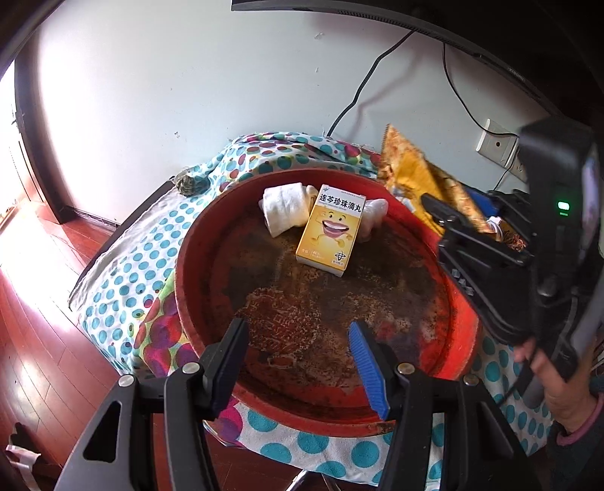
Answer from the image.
Question: Hey, how would you shift the white cloth at [286, 205] so it ends up where the yellow medicine box at [325, 244] is? Use the camera's left/right, up/down and forward/back. I need it in inches.
Answer: 1.6 inches right, then 1.8 inches down, then 1.1 inches back

Question: From the camera's viewpoint, does the worn red basin at [298, 375] sit closer or farther than the white cloth at [286, 205]?
Answer: closer

Question: Which direction on screen, down or up, brings the white cloth at [286, 205] to the worn red basin at [298, 375]?
Answer: down

Question: Does the yellow medicine box at [325, 244] come in wider than 5 inches? Reply YES or NO.
Answer: NO

